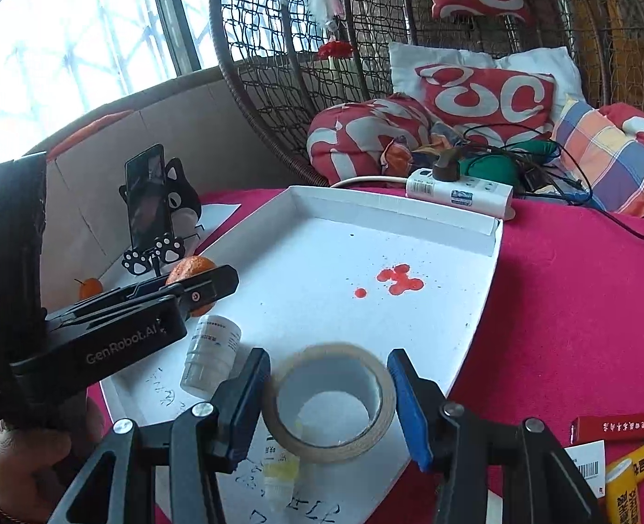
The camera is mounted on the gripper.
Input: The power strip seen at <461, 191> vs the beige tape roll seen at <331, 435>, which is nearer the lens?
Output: The beige tape roll.
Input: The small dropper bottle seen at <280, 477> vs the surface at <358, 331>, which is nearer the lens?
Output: The small dropper bottle seen at <280, 477>.
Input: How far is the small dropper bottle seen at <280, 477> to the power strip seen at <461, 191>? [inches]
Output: 12 inches
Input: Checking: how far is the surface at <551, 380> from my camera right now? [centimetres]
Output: Roughly 13 centimetres from the viewpoint.
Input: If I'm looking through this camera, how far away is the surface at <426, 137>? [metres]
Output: Looks like 0.51 metres.
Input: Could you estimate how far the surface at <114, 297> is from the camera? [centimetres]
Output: 15 centimetres.
